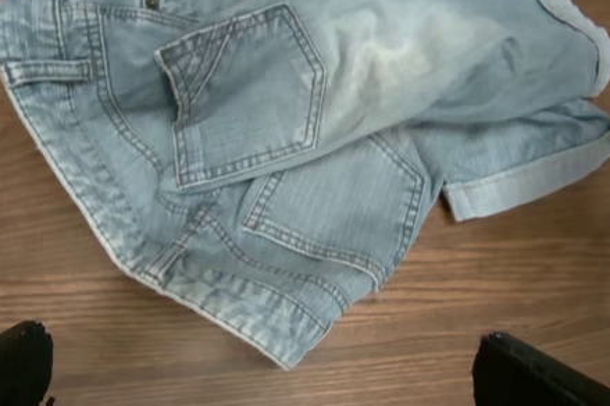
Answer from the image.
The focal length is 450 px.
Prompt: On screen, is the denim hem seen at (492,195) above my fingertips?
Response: Yes.

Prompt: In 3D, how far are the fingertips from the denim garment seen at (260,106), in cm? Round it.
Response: It measures 26 centimetres.

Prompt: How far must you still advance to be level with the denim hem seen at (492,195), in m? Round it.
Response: Estimated 0.29 metres.

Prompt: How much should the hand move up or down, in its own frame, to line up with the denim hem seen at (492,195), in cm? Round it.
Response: Move the gripper 11 centimetres down.

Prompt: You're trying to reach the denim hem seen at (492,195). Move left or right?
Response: My answer: right.

